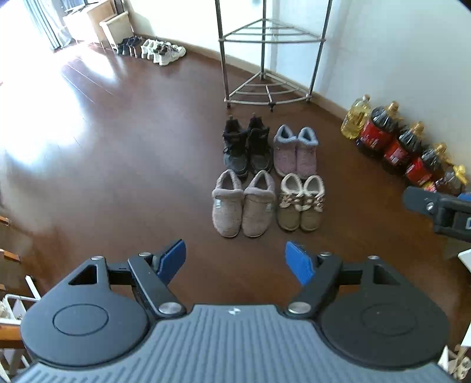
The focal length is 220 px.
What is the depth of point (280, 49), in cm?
107.7
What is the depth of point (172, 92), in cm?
131.3
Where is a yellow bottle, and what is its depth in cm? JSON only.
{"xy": [357, 116], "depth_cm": 97.2}
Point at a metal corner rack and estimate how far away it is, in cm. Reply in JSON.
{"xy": [278, 31], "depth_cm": 96.5}
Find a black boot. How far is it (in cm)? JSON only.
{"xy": [234, 136], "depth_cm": 93.9}
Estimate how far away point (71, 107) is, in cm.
139.8
